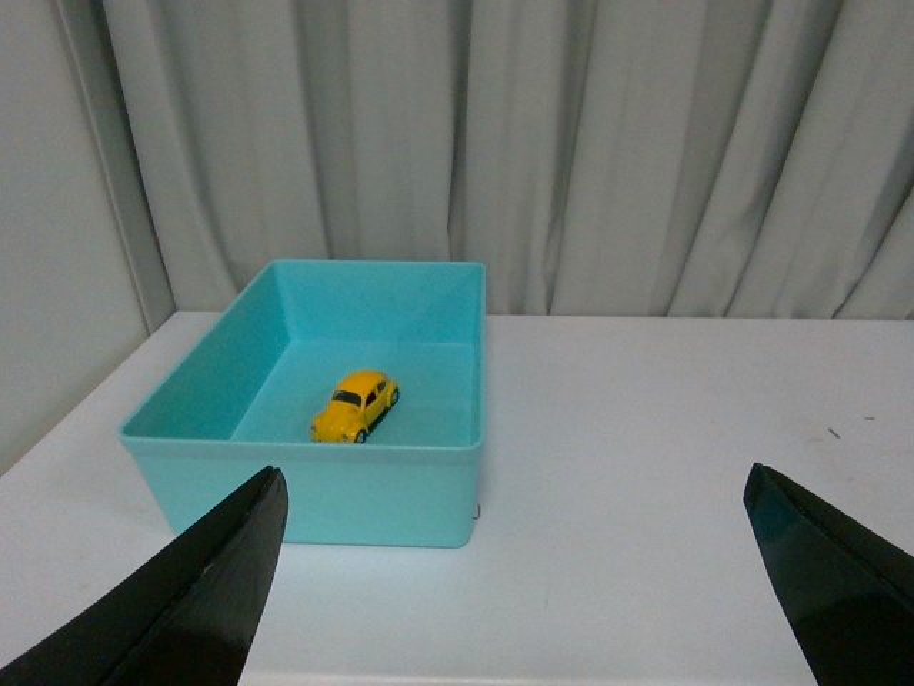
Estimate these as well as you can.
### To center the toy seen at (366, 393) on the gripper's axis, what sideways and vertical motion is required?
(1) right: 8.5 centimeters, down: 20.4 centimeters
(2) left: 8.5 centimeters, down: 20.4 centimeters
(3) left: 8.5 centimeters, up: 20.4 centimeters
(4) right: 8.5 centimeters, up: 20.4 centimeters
(2)

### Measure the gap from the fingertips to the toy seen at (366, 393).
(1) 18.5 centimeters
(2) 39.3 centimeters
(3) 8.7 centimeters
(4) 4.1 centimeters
(2)

